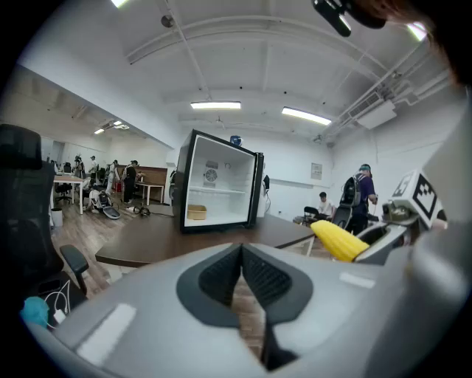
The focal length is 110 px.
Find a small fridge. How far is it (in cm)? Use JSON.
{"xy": [218, 175], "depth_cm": 80.1}
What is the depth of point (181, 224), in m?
0.471
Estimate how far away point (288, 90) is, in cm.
203.0
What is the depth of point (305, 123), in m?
2.953
